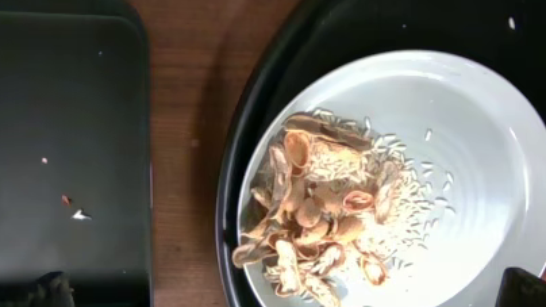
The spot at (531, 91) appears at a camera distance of 25.3 centimeters.
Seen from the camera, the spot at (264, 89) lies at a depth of 23.4 centimeters.
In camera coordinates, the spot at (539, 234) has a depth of 26.7 centimeters.
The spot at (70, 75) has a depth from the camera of 23.6 centimeters.
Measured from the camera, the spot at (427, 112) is 24.9 centimeters away.
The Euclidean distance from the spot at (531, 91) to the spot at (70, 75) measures 26.2 centimeters.
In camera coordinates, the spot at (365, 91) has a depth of 24.3 centimeters.
